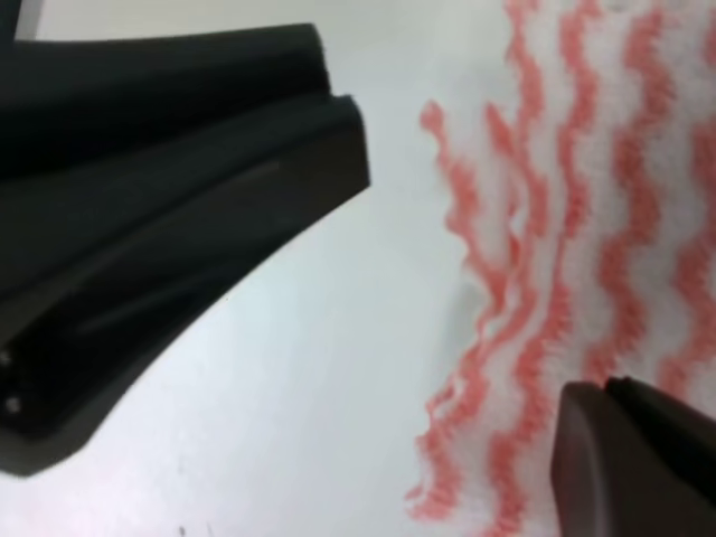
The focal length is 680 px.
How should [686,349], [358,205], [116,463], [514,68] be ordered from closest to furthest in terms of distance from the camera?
[686,349] < [514,68] < [358,205] < [116,463]

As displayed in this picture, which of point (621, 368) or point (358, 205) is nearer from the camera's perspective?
point (621, 368)

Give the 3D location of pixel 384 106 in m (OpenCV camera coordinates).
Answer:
(0.010, -0.049, 0.183)

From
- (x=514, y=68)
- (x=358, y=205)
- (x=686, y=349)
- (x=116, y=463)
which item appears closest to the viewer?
(x=686, y=349)

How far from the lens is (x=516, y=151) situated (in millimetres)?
159

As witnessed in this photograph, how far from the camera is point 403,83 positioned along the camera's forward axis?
179mm

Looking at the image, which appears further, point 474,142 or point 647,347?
point 474,142

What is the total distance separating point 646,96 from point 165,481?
20.3cm

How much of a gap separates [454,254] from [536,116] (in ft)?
0.124

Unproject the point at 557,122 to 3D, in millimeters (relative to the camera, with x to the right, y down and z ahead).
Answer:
(47, -37, 151)

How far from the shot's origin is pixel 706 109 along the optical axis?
0.132 m

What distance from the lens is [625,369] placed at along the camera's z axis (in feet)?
0.440

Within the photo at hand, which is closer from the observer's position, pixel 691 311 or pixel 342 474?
pixel 691 311

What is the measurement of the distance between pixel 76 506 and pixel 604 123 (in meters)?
0.258

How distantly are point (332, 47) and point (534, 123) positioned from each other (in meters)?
0.067

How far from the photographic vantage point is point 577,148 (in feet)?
0.482

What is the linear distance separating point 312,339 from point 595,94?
10.2cm

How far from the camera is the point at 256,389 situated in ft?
0.720

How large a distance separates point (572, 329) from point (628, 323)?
11mm

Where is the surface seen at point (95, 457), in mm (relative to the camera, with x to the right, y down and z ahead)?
(-102, 69, 281)

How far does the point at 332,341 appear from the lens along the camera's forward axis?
198 mm

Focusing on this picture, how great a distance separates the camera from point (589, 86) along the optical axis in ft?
0.481

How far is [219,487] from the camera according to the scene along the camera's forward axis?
0.765 ft
